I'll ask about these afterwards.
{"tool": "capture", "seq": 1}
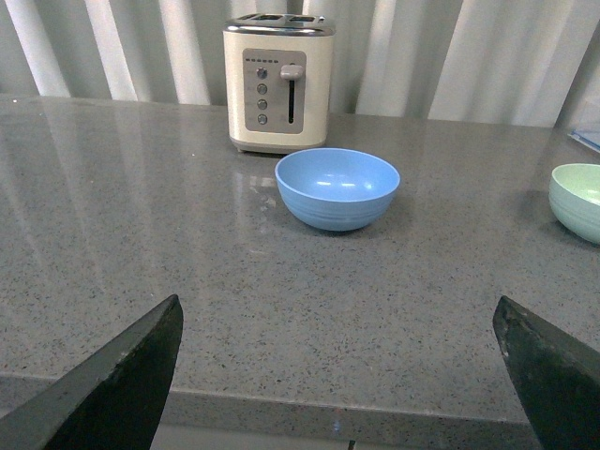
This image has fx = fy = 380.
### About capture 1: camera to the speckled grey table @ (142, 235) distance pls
38.4 centimeters

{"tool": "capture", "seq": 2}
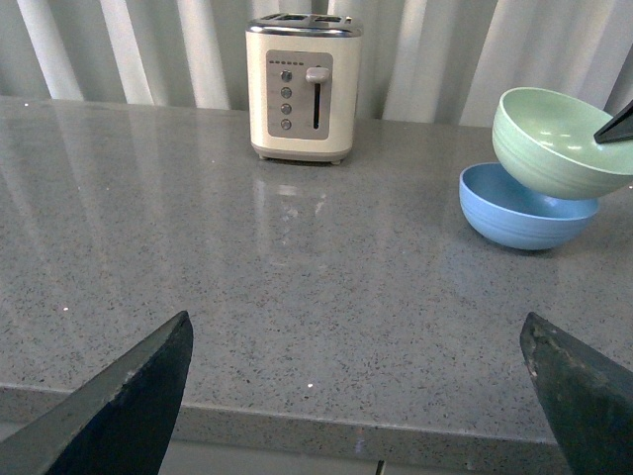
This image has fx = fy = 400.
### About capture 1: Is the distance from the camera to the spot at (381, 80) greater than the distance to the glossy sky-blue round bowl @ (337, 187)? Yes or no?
Yes

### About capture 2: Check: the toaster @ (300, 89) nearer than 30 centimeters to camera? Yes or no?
No

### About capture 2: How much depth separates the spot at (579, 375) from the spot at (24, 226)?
33.2 centimeters

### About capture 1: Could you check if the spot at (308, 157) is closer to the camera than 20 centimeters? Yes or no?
No

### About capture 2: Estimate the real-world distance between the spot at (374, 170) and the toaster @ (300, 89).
15.5 centimeters

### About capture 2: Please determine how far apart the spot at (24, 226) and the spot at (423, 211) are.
43.9 centimeters

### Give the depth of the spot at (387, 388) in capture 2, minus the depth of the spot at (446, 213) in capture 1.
-19.1 centimeters

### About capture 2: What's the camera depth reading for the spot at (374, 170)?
57.2 centimeters

